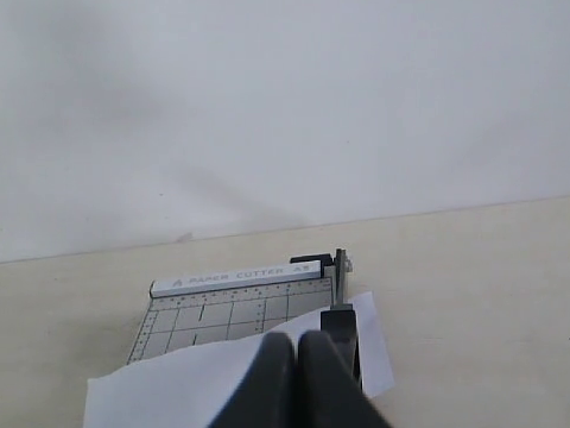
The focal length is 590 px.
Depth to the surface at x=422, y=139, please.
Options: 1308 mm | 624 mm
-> 624 mm
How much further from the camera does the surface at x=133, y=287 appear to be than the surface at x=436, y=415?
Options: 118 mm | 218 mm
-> 218 mm
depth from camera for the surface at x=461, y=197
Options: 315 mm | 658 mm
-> 658 mm
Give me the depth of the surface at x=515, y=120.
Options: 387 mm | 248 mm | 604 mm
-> 604 mm
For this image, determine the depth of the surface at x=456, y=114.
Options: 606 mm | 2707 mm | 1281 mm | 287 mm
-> 606 mm
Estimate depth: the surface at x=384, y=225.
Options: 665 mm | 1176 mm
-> 665 mm
